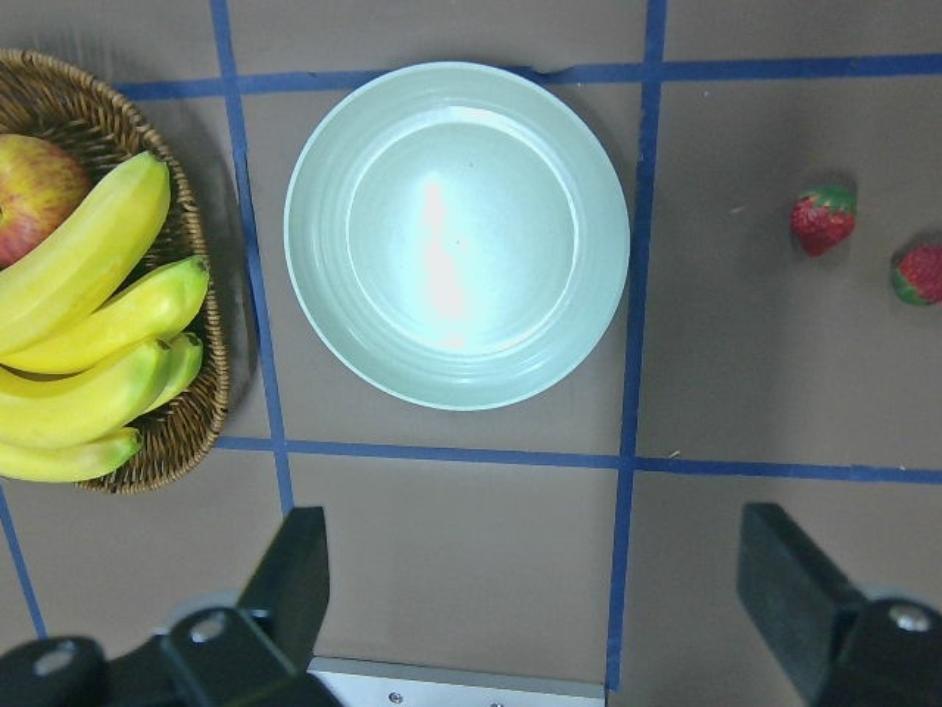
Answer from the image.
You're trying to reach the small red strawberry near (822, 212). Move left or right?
The small red strawberry near (822, 212)? right.
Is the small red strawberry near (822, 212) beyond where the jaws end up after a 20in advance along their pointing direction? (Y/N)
N
